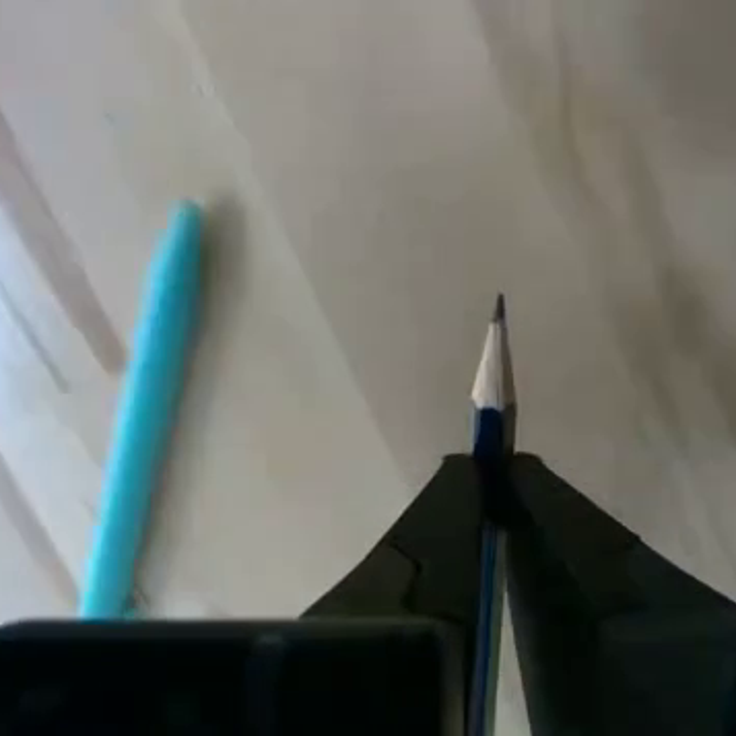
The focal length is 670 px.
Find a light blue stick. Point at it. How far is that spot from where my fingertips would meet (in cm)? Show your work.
Where the fingertips would meet: at (497, 491), depth ≈ 11.0 cm
Light blue stick: at (153, 378), depth ≈ 13.2 cm
Ahead = object depth - fingertip depth = 13.2 - 11.0 = 2.2 cm
Right of the fingertips ≈ -6.6 cm
Down from the fingertips ≈ -1.8 cm
Straight-line distance = √(ahead² + right² + down²) = √(2.2² + (-6.6)² + (-1.8)²) = 7.2 cm
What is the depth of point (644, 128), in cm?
10.5
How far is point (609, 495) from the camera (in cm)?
12.4
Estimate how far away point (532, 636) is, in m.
0.078
